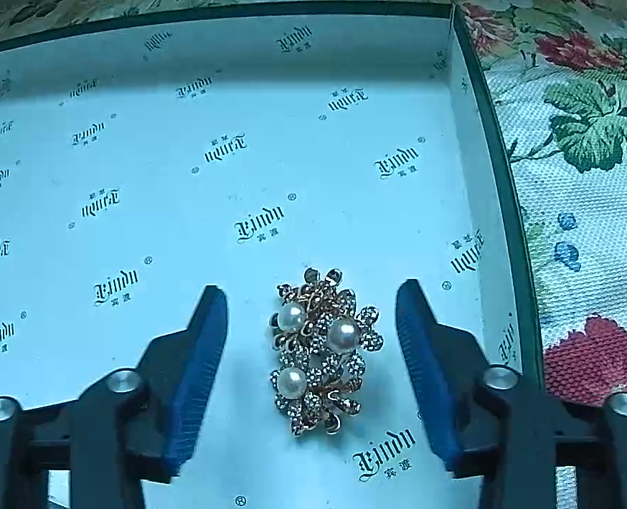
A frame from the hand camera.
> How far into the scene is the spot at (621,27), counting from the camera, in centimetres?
25.2 centimetres, roughly.
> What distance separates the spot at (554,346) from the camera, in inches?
About 5.2 inches.
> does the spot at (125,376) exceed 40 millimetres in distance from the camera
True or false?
True.
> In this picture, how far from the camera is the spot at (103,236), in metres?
0.164 metres.
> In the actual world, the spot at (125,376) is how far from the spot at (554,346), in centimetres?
My estimate is 12.9 centimetres.
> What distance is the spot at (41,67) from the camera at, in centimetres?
It's roughly 21.2 centimetres from the lens.
